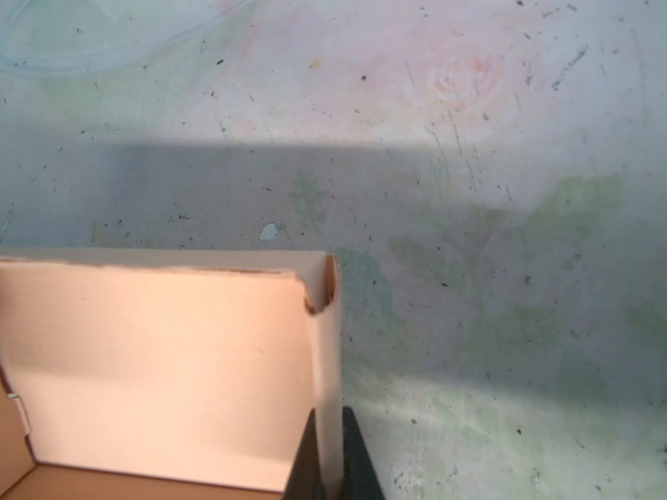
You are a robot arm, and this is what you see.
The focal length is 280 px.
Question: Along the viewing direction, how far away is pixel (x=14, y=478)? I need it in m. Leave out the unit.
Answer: 0.121

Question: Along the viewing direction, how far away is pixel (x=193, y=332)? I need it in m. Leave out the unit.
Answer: 0.112

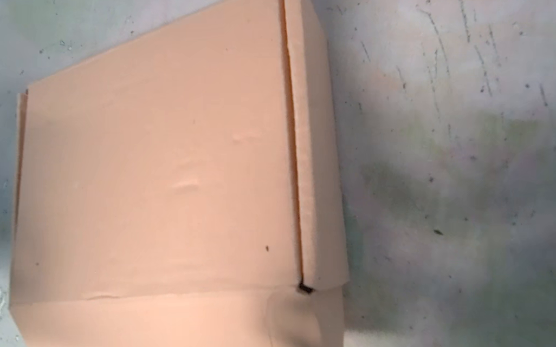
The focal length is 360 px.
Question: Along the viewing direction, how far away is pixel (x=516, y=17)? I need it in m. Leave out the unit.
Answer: 0.138

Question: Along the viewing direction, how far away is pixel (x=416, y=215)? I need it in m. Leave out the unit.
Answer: 0.142

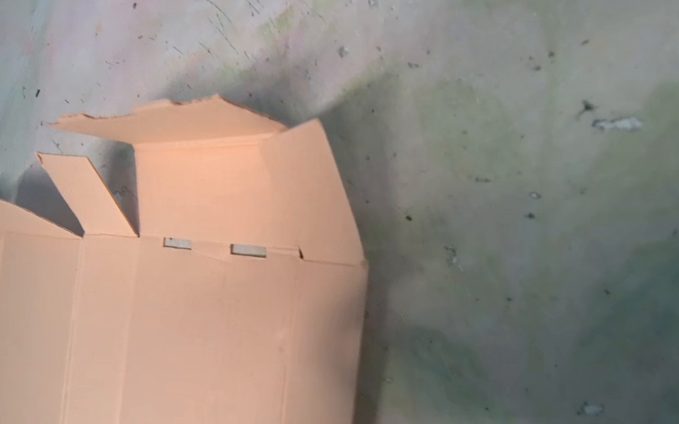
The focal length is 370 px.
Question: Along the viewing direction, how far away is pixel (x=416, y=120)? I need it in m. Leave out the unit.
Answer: 0.144

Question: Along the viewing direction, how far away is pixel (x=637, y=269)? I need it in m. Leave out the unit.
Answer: 0.107

